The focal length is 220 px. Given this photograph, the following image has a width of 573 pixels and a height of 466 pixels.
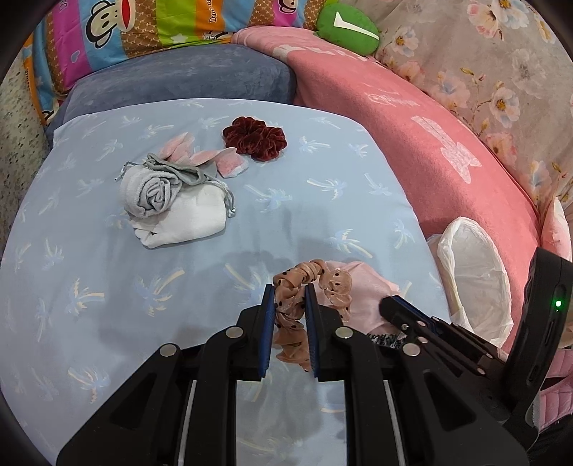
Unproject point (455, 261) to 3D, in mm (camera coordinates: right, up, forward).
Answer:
(367, -59, 392)

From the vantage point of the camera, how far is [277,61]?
1.833 ft

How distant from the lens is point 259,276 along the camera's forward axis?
0.654 ft

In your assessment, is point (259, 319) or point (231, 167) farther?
point (231, 167)

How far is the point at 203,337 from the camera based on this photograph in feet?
0.521

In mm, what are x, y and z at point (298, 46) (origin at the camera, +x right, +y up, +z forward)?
(24, 661, 564)

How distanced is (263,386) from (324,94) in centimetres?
63.7

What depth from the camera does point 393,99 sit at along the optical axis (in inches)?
18.66

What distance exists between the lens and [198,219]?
0.194 meters

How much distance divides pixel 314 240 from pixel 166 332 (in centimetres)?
17.2

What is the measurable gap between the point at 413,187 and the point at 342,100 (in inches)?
11.05

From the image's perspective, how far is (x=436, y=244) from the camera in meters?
0.295

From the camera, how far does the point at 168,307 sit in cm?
16.2

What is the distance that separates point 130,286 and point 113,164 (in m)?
0.184

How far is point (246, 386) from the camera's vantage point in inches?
5.73

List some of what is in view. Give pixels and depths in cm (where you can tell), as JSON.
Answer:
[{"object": "tan dotted scrunchie", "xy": [332, 283], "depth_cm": 14.2}, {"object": "blue palm-print cover", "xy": [89, 269]}, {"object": "pink blanket", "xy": [429, 143], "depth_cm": 38.0}, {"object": "white pouch", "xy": [194, 217], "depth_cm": 19.4}, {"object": "dark red scrunchie", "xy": [256, 138], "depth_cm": 26.2}, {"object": "green cushion", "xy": [347, 28]}]

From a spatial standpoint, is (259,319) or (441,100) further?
(441,100)

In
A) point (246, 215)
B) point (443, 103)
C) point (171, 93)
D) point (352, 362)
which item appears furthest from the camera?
point (443, 103)
